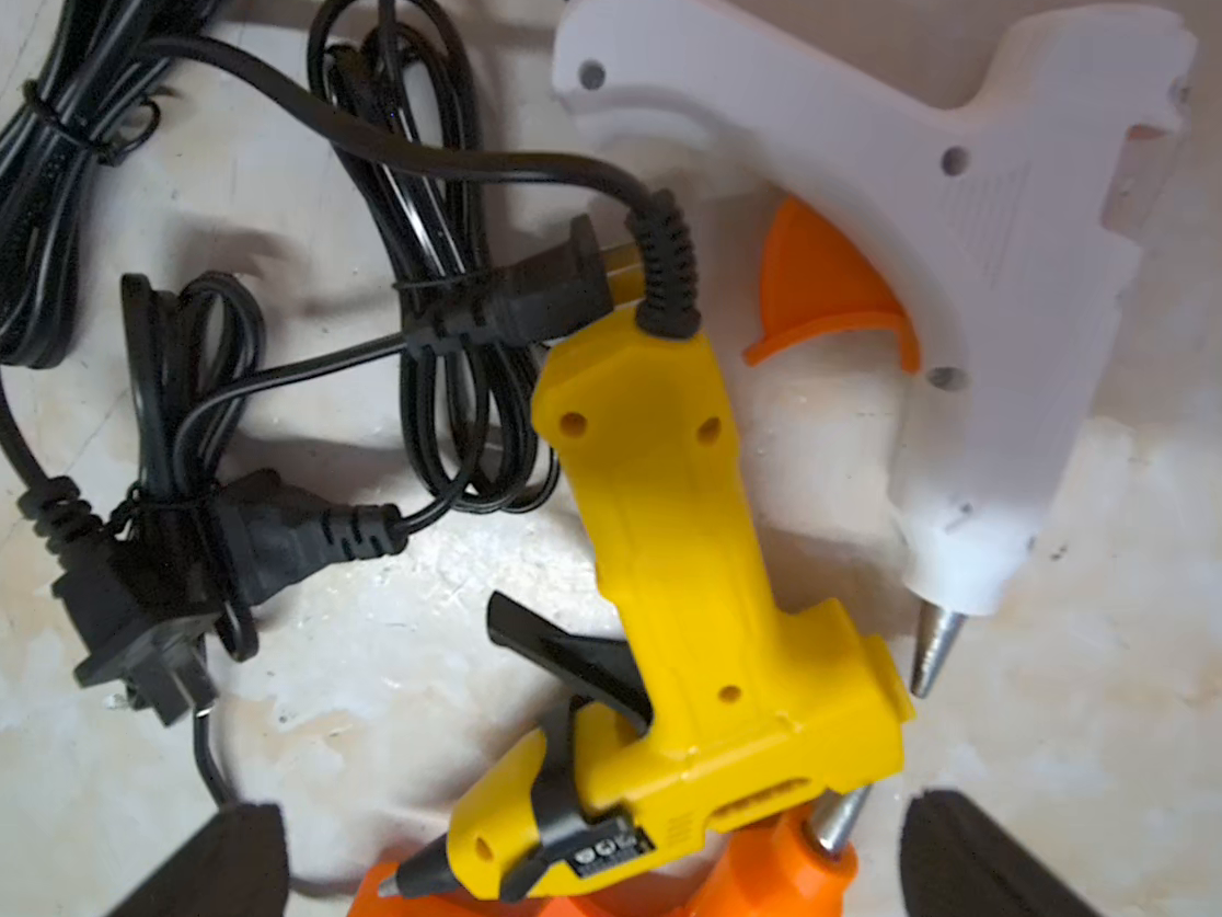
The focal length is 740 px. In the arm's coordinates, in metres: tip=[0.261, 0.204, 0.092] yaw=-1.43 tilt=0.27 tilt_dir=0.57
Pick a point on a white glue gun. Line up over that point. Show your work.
White glue gun: pixel (968, 194)
Going straight down, the gripper lands at: (617, 647)
Offset right in the image ≈ 0.061 m
Offset up in the image ≈ 0.082 m
Image right, in the arm's axes = (cos(yaw), sin(yaw)) = (cos(-1.43), sin(-1.43)) = (0.140, -0.990)
Image up, in the arm's axes = (-sin(yaw), cos(yaw)) = (0.990, 0.140)
Move = offset right × image right + offset up × image up = 0.061 × (0.140, -0.990) + 0.082 × (0.990, 0.140) = (0.090, -0.049) m
New position = tip + move = (0.261, 0.204) + (0.090, -0.049) = (0.351, 0.155) m
Length of the move = √(0.090² + (-0.049)²) = 0.102 m
Lined up before the move (within 0.02 m)? 0.102 ≥ 0.02, so no
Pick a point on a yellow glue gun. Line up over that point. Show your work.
Yellow glue gun: pixel (749, 706)
Going straight down, the gripper lands at: (617, 647)
Offset right in the image ≈ 0.027 m
Offset up in the image ≈ -0.012 m
Image right, in the arm's axes = (cos(yaw), sin(yaw)) = (cos(-1.43), sin(-1.43)) = (0.140, -0.990)
Image up, in the arm's axes = (-sin(yaw), cos(yaw)) = (0.990, 0.140)
Move = offset right × image right + offset up × image up = 0.027 × (0.140, -0.990) + (-0.012) × (0.990, 0.140) = (-0.008, -0.028) m
New position = tip + move = (0.261, 0.204) + (-0.008, -0.028) = (0.253, 0.176) m
Length of the move = √((-0.008)² + (-0.028)²) = 0.029 m
Lined up before the move (within 0.02 m)? 0.029 ≥ 0.02, so no
